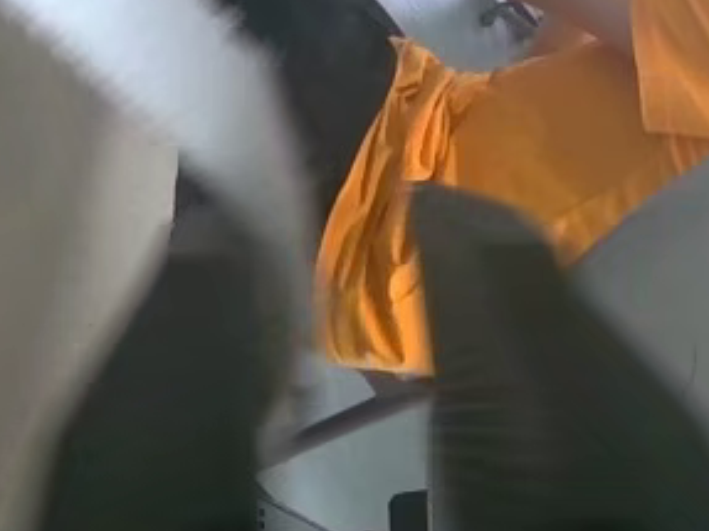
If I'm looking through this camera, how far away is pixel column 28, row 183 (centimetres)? approximately 14.4 centimeters
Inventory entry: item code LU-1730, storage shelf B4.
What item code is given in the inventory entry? The item code given is LU-1730.
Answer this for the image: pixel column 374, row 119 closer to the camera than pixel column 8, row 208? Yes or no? no
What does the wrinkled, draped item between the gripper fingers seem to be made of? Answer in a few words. Fabric or cloth
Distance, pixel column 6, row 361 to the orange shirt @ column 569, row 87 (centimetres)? approximately 84.5 centimeters
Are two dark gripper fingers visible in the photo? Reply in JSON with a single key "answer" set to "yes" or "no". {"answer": "yes"}
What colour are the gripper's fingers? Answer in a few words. Dark grey
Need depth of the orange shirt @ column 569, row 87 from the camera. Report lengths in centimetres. approximately 91.7 centimeters
